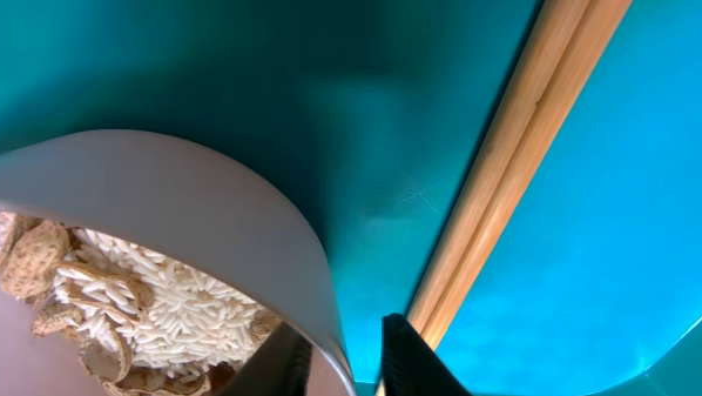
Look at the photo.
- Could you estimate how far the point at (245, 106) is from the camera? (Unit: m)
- Looks like 0.093 m.
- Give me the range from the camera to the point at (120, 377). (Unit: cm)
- About 11.7 cm.
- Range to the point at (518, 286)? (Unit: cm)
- The depth is 12.7 cm.
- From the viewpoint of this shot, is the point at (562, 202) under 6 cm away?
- nope
